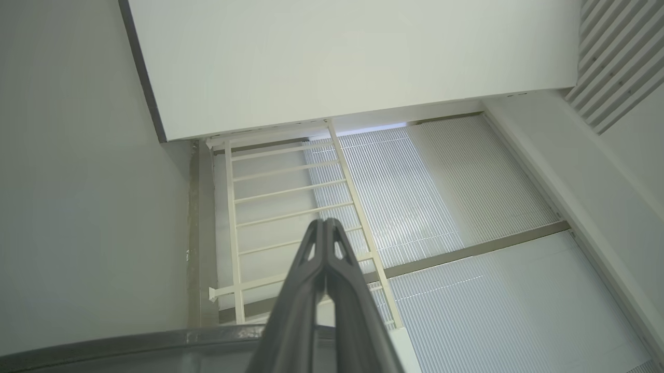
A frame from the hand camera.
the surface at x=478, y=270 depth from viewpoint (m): 1.23
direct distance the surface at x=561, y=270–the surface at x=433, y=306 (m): 0.70
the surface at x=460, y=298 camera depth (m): 1.17
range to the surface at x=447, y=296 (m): 1.17
